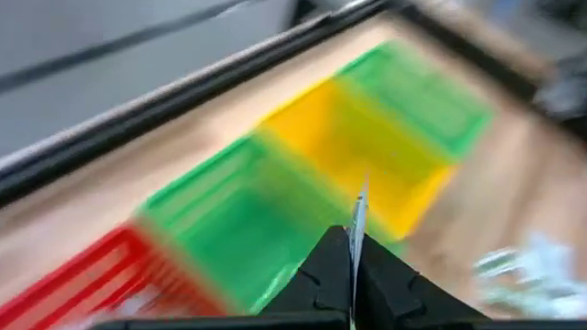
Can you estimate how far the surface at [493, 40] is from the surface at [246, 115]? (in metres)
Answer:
About 0.481 m apart.
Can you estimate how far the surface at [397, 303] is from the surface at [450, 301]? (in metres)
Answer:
About 0.010 m apart.
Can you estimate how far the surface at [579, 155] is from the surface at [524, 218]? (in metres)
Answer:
About 0.187 m apart.
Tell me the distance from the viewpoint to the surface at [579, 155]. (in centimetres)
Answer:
Somewhere near 47.3 cm.
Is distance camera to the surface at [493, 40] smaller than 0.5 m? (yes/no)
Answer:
No
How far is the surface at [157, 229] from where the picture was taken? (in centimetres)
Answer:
Somewhere near 24.3 cm.
